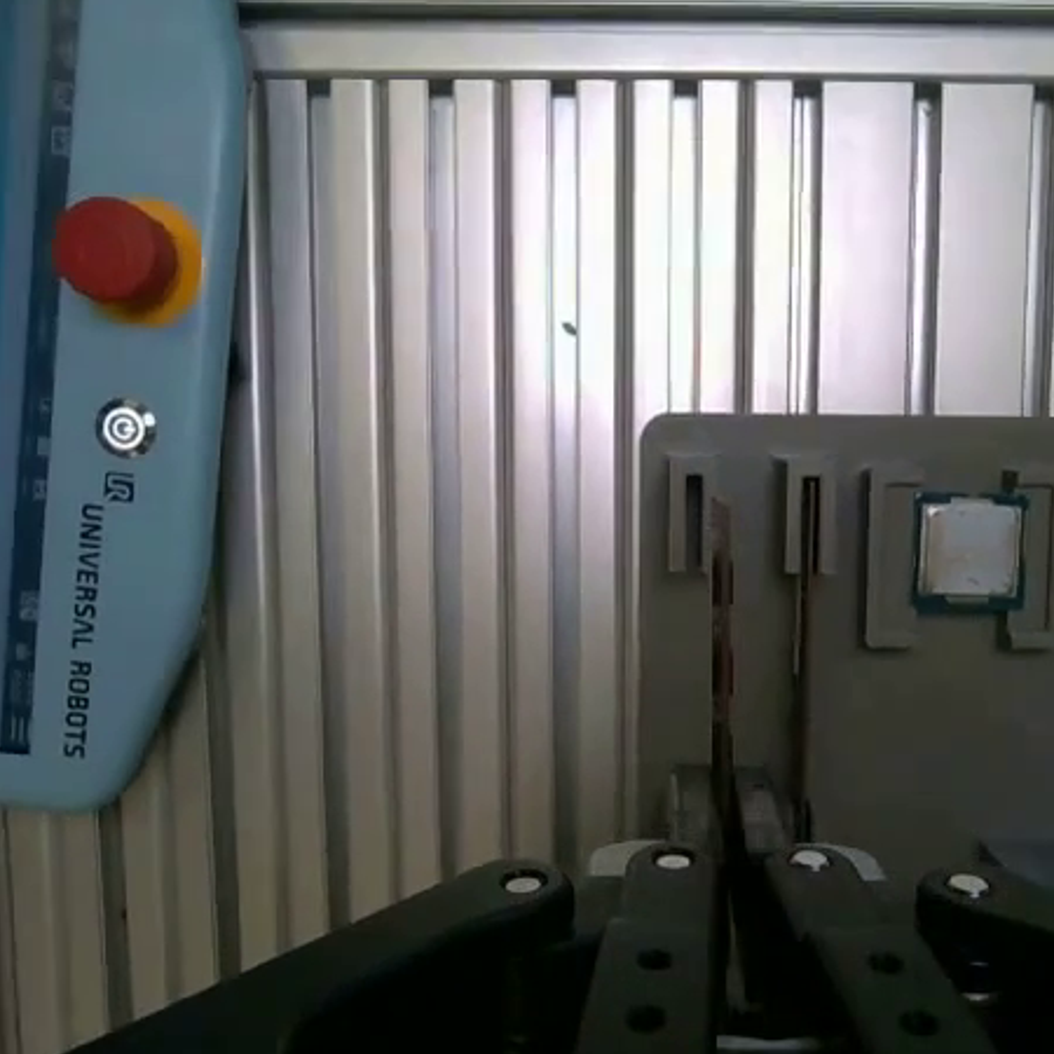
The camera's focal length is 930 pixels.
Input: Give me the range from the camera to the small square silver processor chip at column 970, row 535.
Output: Approximately 291 millimeters.
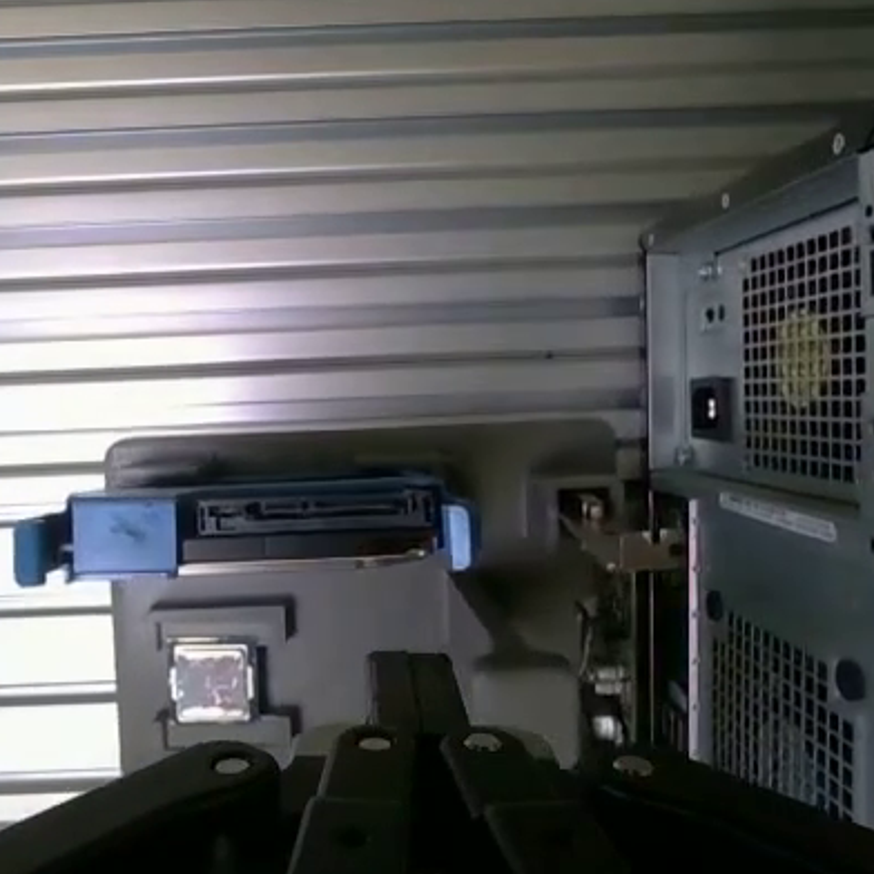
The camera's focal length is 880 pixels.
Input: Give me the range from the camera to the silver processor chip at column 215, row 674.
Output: Approximately 363 millimeters.
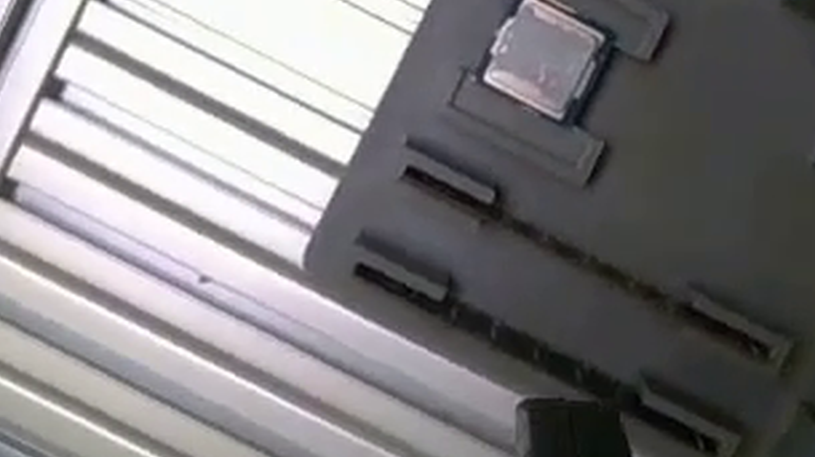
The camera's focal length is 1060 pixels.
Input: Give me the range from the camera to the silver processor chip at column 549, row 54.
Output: Approximately 351 millimeters.
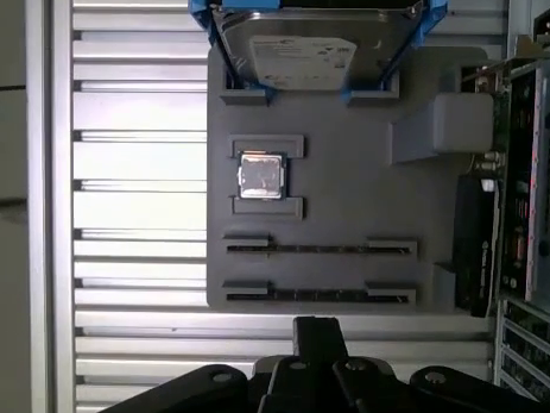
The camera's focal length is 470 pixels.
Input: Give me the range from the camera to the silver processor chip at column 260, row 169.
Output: Approximately 352 millimeters.
